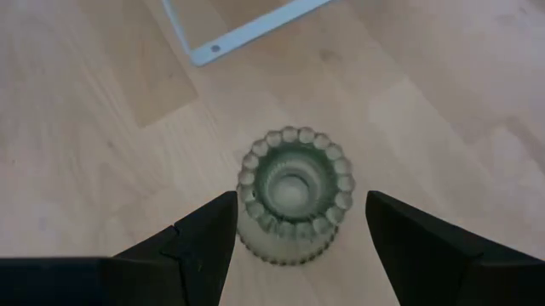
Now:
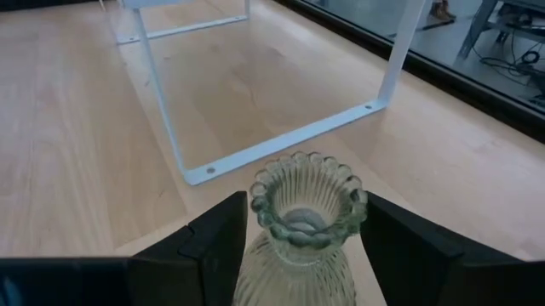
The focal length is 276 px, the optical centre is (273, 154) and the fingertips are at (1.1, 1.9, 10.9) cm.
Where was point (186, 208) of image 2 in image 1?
[197, 91]
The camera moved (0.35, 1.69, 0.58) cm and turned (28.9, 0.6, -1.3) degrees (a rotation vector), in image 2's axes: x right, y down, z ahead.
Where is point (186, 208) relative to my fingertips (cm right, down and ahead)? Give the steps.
In image 1: (197, 91)
Lens distortion: small, but there's too little parallax to triangulate reliably
Depth ≈ 19.1 cm
Right of the camera = (x - centre x) × depth / focal length = (186 - 273) × 19.1 / 276 = -6.0 cm
Down from the camera = (y - centre y) × depth / focal length = (208 - 154) × 19.1 / 276 = 3.7 cm
Offset = (right, down, depth) - fingertips = (-6.0, 3.7, 19.1) - (1.1, 1.9, 10.9) = (-7.1, 1.8, 8.2) cm
Would the fingertips close on that exact spot? no
